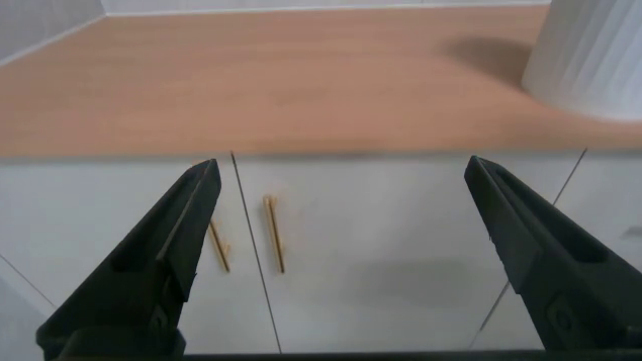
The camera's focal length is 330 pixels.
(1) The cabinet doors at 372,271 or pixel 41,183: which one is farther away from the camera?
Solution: cabinet doors at 372,271
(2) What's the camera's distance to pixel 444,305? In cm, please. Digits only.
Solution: 60.5
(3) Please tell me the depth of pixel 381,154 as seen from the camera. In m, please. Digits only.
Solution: 0.364
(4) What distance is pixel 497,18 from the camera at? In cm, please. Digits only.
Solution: 72.9
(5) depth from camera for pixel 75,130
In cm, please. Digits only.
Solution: 36.6
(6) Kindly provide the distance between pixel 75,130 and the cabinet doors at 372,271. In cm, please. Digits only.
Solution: 44.4
